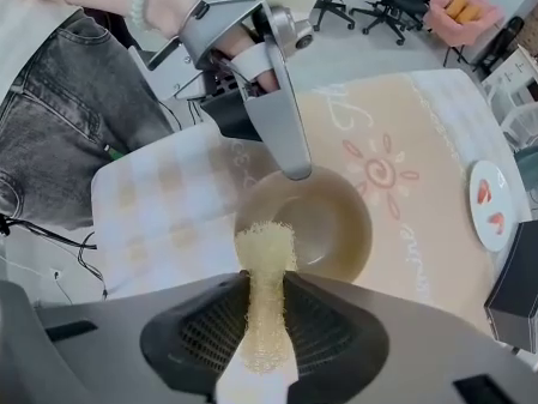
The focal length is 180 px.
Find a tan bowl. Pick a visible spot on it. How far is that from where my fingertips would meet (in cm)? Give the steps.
Where the fingertips would meet: at (256, 269), depth: about 10.7 cm
Tan bowl: at (326, 212), depth: about 17.9 cm
Ahead = object depth - fingertip depth = 17.9 - 10.7 = 7.2 cm
Right of the fingertips: about 6.7 cm
Down from the fingertips: about -2.4 cm
Distance = sqrt(ahead^2 + right^2 + down^2) = sqrt(7.2^2 + 6.7^2 + (-2.4)^2) = 10.1 cm
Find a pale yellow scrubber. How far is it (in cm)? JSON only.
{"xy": [265, 247], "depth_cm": 11.2}
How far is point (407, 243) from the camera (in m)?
0.186
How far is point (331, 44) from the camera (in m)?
1.298
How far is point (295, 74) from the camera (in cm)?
121.7
